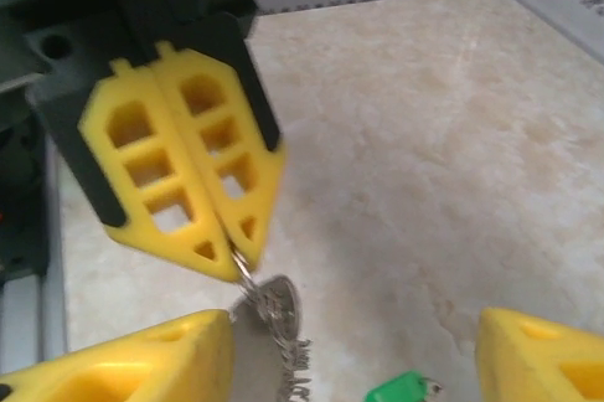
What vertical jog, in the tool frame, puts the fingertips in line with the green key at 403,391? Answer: 23.1 cm down.
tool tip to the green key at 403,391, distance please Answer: ~28.6 cm.
